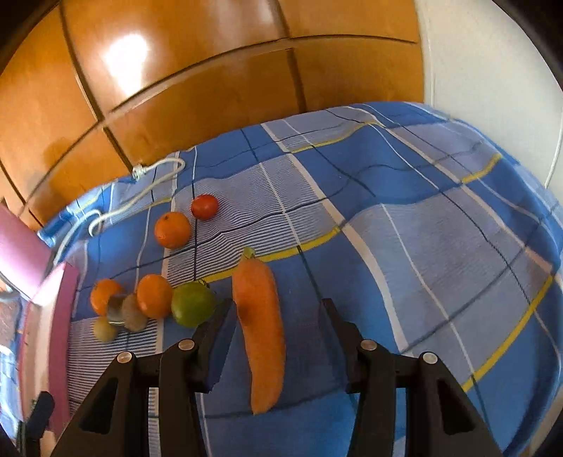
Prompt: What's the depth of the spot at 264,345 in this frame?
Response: 0.112 meters from the camera.

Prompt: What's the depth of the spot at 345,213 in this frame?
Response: 0.175 meters from the camera.

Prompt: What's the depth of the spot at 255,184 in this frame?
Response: 0.245 meters from the camera.

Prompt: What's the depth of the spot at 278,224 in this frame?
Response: 0.195 meters from the camera.

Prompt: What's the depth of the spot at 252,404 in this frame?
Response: 0.100 meters from the camera.

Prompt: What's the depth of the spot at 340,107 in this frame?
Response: 0.353 meters from the camera.

